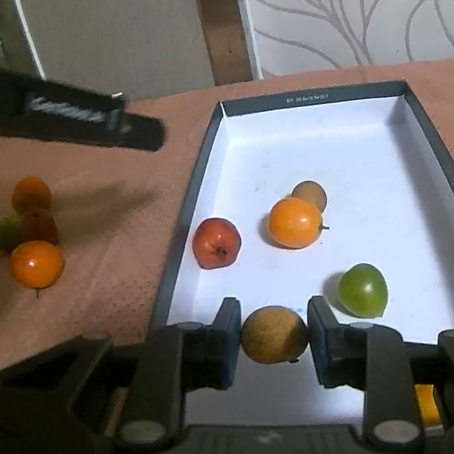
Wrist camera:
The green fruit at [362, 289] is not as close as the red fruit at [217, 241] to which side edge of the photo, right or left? left
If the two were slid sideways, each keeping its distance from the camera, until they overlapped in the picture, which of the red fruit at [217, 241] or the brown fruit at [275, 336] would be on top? the brown fruit
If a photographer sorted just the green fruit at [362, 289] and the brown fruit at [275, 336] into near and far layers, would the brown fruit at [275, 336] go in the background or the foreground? the foreground
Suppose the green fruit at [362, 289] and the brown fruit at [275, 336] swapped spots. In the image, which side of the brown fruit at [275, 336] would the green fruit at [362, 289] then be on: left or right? left
